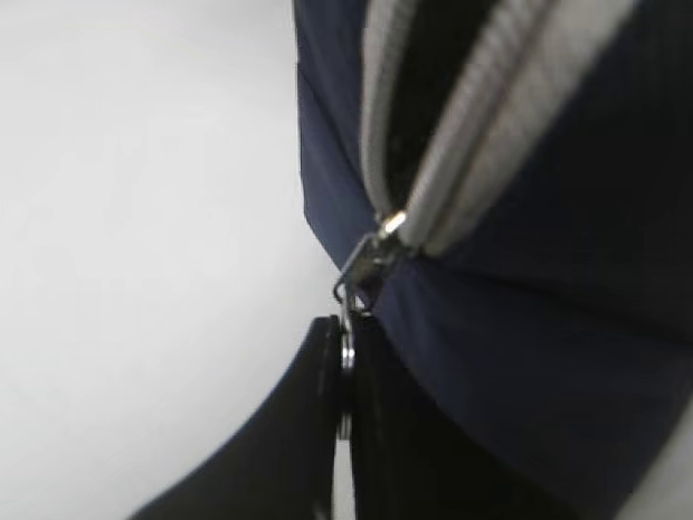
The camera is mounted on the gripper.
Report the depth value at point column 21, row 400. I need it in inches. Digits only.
7.2
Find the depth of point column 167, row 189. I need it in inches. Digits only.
9.0
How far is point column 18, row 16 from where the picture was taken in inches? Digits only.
11.7
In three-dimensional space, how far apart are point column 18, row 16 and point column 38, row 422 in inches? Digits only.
9.2
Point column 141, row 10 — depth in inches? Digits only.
11.6
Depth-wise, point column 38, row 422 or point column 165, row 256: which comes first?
point column 38, row 422
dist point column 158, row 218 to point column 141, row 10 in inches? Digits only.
5.7
